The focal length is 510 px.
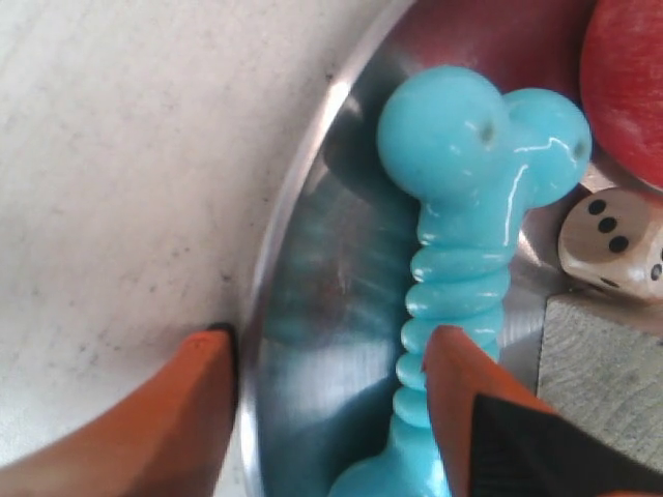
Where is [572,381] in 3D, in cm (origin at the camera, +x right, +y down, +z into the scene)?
(7.1, 4.6, 15.1)

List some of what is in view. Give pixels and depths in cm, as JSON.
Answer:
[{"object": "bone", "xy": [456, 238], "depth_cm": 11.6}]

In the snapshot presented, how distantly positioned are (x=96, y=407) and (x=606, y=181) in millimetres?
156

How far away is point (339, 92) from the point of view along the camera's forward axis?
114 mm

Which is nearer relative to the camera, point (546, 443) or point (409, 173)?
point (546, 443)

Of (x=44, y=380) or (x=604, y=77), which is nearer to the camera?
(x=44, y=380)

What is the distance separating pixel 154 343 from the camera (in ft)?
0.378

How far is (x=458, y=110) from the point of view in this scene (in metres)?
0.102

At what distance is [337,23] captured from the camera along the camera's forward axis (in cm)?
12.0

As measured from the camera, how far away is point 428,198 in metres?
0.112

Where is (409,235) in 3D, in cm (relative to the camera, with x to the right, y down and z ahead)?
(2.0, 0.3, 13.0)

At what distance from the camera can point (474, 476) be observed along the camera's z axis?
0.286 ft

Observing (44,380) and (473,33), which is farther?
(473,33)

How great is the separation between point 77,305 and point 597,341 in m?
0.133

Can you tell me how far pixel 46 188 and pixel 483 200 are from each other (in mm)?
89

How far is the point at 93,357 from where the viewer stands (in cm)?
11.0

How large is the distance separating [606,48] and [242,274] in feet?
0.368

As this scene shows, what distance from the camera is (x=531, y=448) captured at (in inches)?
2.78
